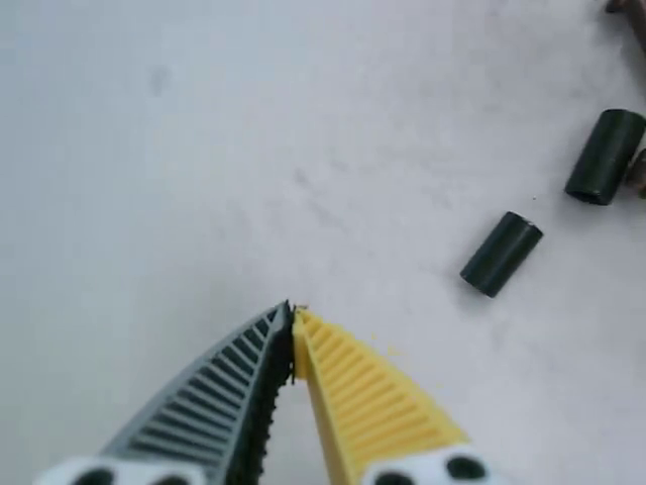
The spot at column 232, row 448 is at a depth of 8.3 centimetres.
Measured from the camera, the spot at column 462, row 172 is 22.3 centimetres away.
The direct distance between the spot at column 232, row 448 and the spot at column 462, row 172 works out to 17.9 centimetres.
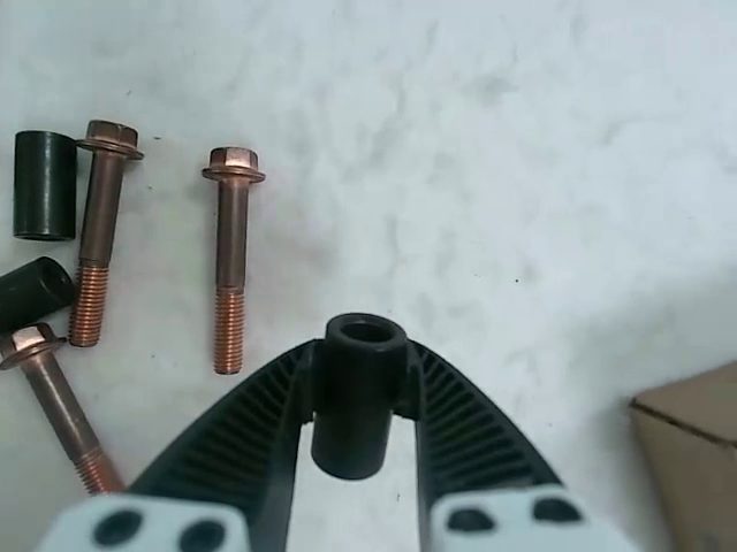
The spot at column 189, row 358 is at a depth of 17.5 centimetres.
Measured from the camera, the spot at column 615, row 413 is 17.5 centimetres away.
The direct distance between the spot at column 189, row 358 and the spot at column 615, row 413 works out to 14.4 centimetres.
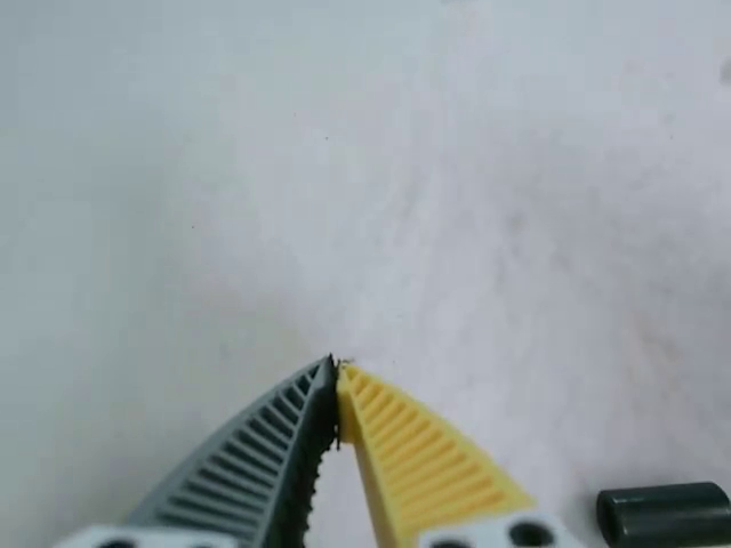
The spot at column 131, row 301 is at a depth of 20.0 centimetres.
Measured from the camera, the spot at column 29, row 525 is 17.1 centimetres away.
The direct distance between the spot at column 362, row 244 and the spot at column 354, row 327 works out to 3.4 centimetres.
